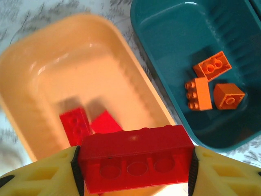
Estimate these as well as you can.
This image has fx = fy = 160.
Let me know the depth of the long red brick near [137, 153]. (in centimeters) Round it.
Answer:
8 centimeters
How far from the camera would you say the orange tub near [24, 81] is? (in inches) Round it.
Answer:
9 inches
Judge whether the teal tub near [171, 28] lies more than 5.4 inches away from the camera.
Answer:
yes
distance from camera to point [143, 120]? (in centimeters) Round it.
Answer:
25 centimeters
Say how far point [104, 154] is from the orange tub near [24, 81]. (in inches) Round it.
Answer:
8 inches
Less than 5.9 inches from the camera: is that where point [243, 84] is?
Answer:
no
